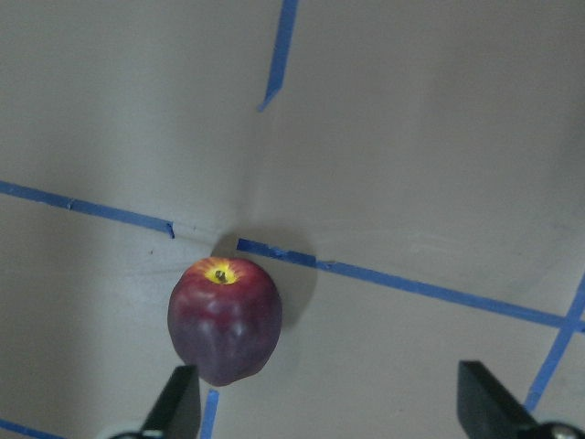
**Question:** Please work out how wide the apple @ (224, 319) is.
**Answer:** Approximately 7.4cm

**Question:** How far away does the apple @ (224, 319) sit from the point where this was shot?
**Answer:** Approximately 26.6cm

